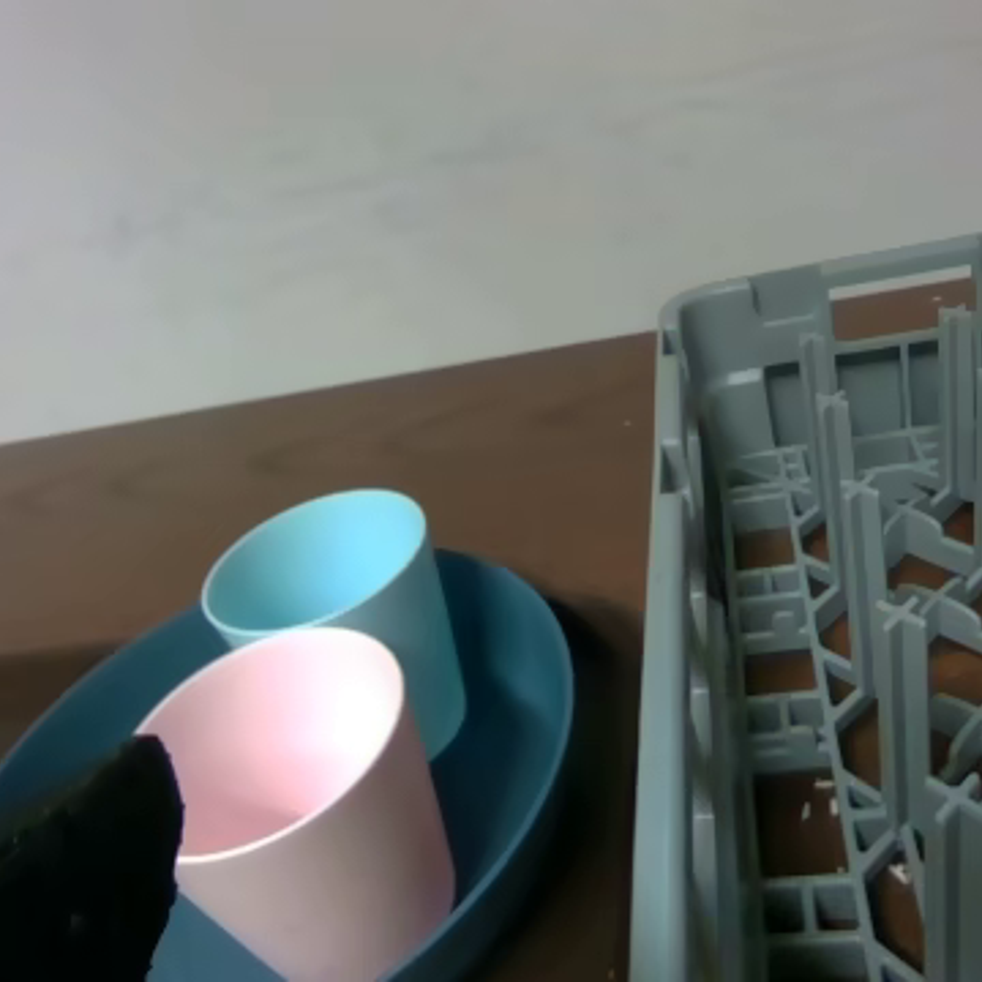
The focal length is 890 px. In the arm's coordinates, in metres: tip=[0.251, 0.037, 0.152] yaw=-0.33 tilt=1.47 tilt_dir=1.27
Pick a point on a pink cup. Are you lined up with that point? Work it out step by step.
Pink cup: at (309, 778)
Going straight down, the gripper lands: below the image
Offset right in the image ~ -0.111 m
Offset up in the image ~ 0.114 m
Image right, in the arm's axes = (cos(yaw), sin(yaw)) = (cos(-0.33), sin(-0.33)) = (0.946, -0.324)
Image up, in the arm's axes = (-sin(yaw), cos(yaw)) = (0.324, 0.946)
Move = offset right * image right + offset up * image up = -0.111 * (0.946, -0.324) + 0.114 * (0.324, 0.946) = (-0.068, 0.144) m
Target = tip + move = (0.251, 0.037) + (-0.068, 0.144) = (0.183, 0.181) m
Distance to move = sqrt((-0.068)**2 + 0.144**2) = 0.159 m
Lined up (within 0.02 m)? 0.159 >= 0.02, so no
